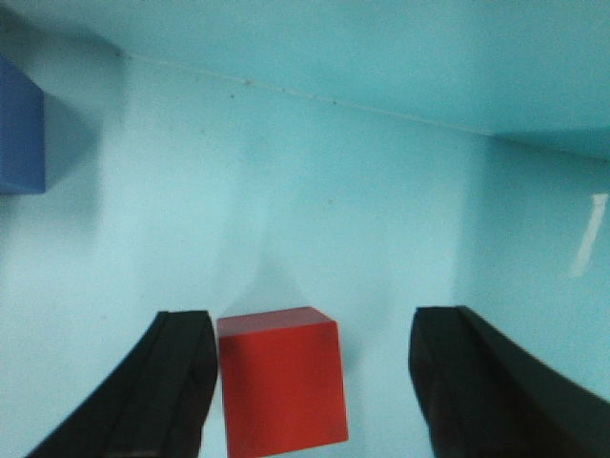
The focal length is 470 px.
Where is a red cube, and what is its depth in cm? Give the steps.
Pixel: (280, 357)
Opposite edges: (223, 387), (341, 376)
Size in pixels = √((341 - 223)² + (387 - 376)²) = 119 px
True size ≈ 3.6 cm
Distance = focal length × true size / size in pixels = 470 × 3.6 / 119 = 14.2 cm
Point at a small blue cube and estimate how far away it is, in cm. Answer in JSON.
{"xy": [22, 97], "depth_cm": 14.0}
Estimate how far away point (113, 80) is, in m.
0.167
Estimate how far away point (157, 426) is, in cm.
7.6
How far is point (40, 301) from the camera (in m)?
0.162
